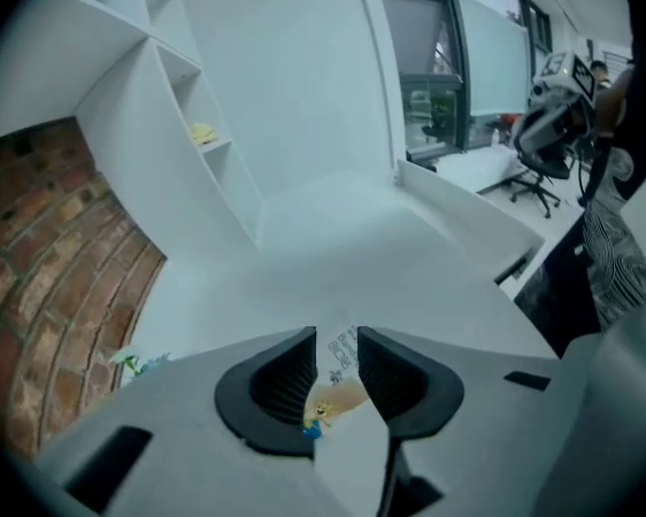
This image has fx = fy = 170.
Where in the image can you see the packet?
(339, 375)
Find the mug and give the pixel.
no mug visible
